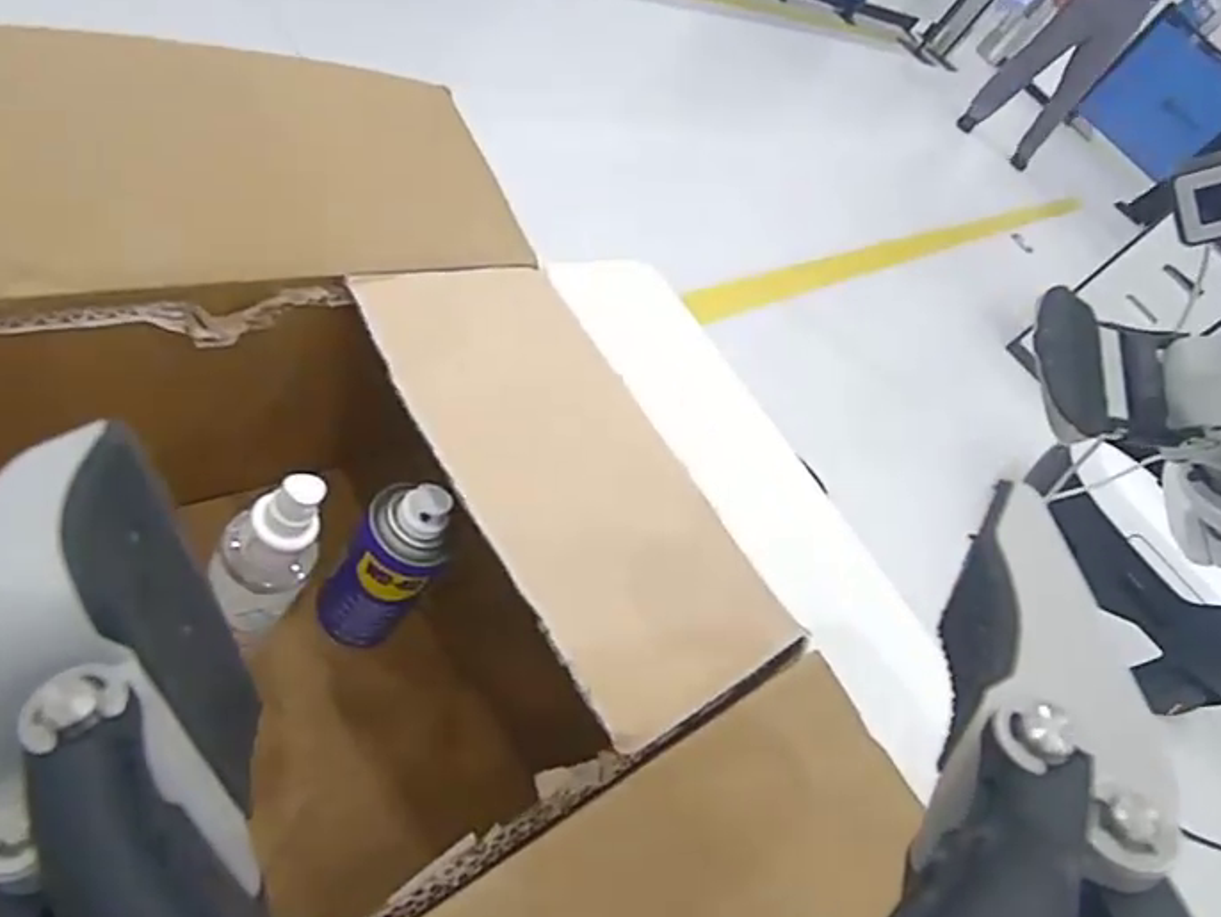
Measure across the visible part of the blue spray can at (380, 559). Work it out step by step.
Actual span ≈ 4.0 cm
Endpoints: (351, 543), (427, 585)
Apparent span = √((427 − 351)² + (585 − 543)²) = 87 px
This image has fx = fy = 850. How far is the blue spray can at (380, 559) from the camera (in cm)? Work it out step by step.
Distance from the camera = focal length × actual span / apparent span = 850 × 4.0 / 87 = 39.1 cm
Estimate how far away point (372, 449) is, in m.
0.500
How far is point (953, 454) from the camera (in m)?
2.285
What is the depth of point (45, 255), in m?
0.292
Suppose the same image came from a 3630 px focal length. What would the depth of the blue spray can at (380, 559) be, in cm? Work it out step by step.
Distance from the camera = focal length × actual span / apparent span = 3630 × 4.0 / 87 = 166.9 cm
